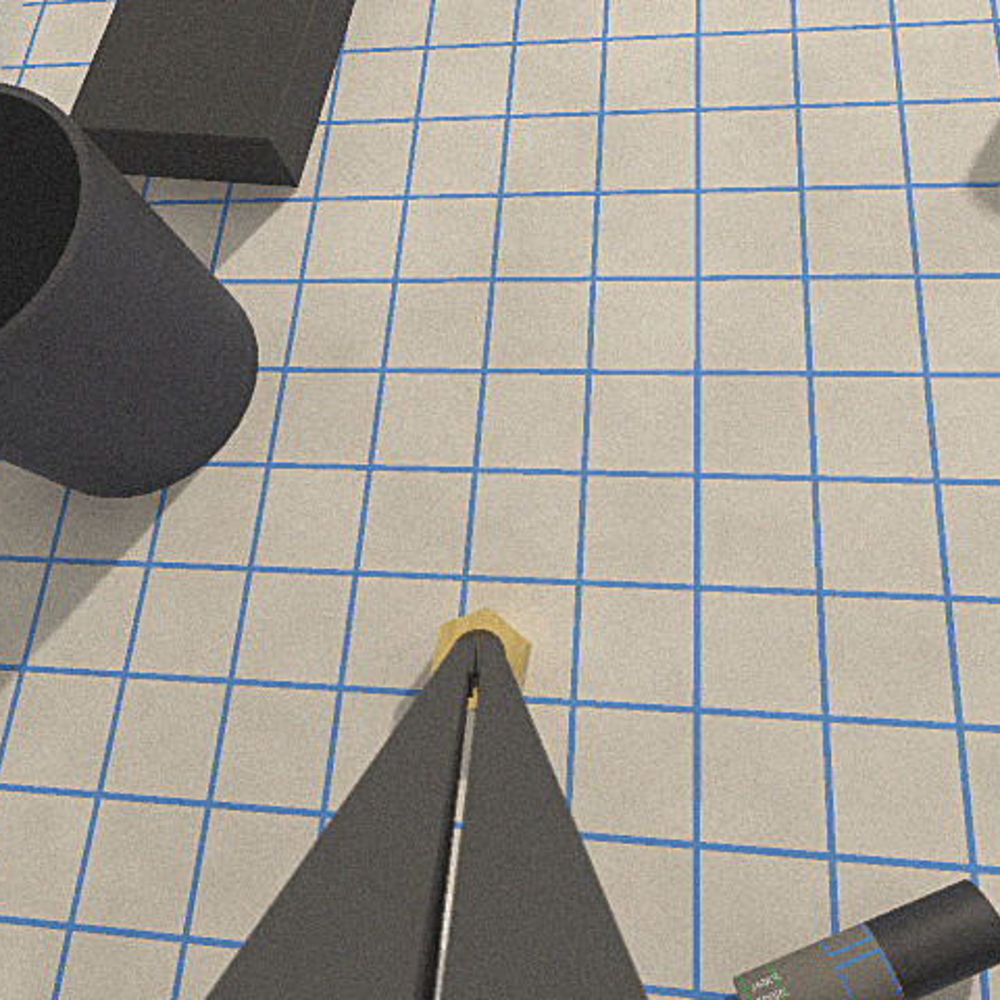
Prompt: how much do i slide the jaws over and up or down so they're lined up on the mug
Response: Left 9.9 cm and up 6.6 cm.

Prompt: How much reach is still needed along the approach axis to get level with the mug?
Response: 4.7 cm.

Prompt: Give me the in-plane correction for aiming the gripper at the box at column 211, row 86.
Response: Left 10.3 cm and up 14.7 cm.

Prompt: remaining end effector advance to the nut?
Response: 4.4 cm.

Prompt: After going 25 cm forward, am I still short of the box? Yes or no?
Response: No.

Prompt: how much left or right till im lined up with the battery
Response: Right 9.8 cm.

Prompt: What's the approach-axis offset to the surface at column 44, row 201 from the fingertips?
Response: 10.7 cm.

